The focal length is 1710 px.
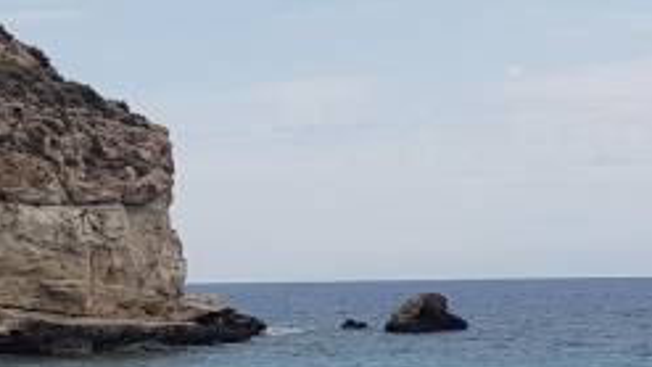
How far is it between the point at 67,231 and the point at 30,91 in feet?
30.8

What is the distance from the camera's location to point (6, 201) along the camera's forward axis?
62.2 metres

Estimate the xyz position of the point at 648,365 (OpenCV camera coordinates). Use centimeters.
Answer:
(1210, 686, 6522)

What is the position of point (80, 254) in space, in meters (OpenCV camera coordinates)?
(-9.16, 2.66, 63.61)

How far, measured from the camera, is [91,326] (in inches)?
2505

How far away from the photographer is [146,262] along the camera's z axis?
68464mm

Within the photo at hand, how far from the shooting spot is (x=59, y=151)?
6651cm

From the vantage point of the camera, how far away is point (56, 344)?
62.4 m

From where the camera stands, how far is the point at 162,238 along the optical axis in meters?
70.2

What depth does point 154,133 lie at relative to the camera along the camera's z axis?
7342 cm

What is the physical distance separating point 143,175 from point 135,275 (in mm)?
4554

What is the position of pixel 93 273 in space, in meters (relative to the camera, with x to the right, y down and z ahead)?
(-8.82, 3.41, 64.75)

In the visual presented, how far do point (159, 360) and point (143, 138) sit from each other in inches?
560

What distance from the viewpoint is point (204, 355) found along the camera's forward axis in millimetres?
65824

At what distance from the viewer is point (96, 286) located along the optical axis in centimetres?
6500
